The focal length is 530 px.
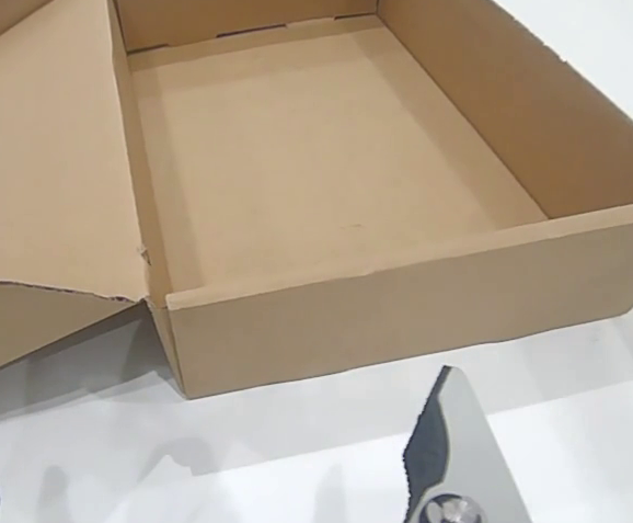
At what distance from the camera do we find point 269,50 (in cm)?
42.7

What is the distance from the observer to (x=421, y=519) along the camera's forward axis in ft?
0.283

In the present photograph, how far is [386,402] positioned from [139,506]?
117mm

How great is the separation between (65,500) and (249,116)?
270mm

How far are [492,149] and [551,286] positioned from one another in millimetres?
137

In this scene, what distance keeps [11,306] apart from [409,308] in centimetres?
15.2

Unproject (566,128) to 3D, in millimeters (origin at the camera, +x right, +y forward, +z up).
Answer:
(117, 306, 62)

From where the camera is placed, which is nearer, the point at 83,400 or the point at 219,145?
the point at 83,400

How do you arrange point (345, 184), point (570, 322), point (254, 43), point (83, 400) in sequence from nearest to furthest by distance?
point (83, 400), point (570, 322), point (345, 184), point (254, 43)

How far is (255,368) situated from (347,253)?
9.3 centimetres

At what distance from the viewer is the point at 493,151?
0.360 m

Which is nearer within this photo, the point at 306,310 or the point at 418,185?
the point at 306,310

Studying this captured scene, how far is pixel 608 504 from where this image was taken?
0.738 feet

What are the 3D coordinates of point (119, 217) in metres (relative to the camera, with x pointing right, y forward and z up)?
(-0.077, 0.206, 0.019)

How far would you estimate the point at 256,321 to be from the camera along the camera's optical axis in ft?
0.666

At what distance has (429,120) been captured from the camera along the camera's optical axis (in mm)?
378

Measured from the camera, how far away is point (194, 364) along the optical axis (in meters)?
0.212

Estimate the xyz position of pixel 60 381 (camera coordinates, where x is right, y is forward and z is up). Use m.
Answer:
(-0.120, 0.231, -0.056)

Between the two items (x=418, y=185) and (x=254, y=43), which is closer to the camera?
(x=418, y=185)

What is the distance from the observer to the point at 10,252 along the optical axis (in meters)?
0.213

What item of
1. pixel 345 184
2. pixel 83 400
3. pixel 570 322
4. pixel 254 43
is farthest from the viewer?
pixel 254 43

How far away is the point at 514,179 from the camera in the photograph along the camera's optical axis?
34.5cm

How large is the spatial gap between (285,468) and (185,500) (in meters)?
0.044
